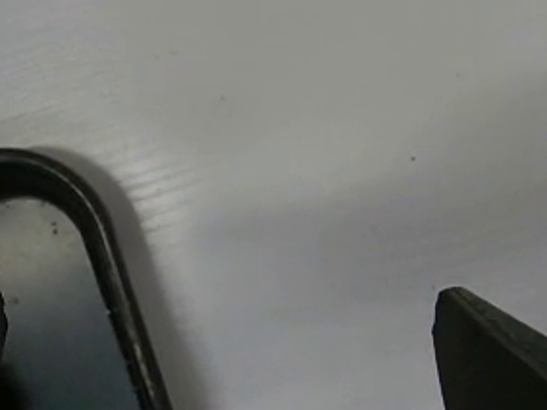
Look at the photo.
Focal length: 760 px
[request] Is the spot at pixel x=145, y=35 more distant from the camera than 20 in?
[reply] No
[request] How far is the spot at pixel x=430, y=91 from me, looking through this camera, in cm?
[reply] Its depth is about 26.5 cm.
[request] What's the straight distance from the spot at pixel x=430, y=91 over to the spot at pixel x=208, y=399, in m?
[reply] My estimate is 0.134 m.
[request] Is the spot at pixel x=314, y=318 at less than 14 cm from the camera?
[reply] No
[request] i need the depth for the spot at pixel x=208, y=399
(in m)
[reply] Estimated at 0.269 m.
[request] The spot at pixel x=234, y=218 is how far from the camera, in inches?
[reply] Approximately 10.5 in.
